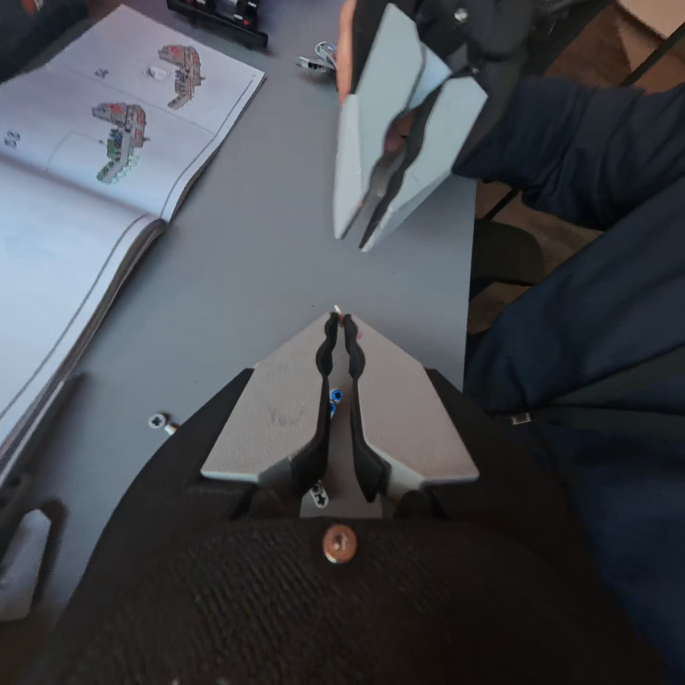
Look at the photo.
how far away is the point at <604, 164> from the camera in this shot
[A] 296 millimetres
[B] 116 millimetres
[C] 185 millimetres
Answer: A
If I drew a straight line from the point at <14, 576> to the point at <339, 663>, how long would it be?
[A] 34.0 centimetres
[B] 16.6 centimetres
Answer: B
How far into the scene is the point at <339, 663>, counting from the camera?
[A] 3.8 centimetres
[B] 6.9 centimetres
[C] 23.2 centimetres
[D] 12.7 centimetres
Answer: A
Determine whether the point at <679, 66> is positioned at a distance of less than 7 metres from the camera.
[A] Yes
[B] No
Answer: A
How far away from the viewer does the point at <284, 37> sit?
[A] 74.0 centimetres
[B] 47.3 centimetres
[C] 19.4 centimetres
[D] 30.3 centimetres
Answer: D
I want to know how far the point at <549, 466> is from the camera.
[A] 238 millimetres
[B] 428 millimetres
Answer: A
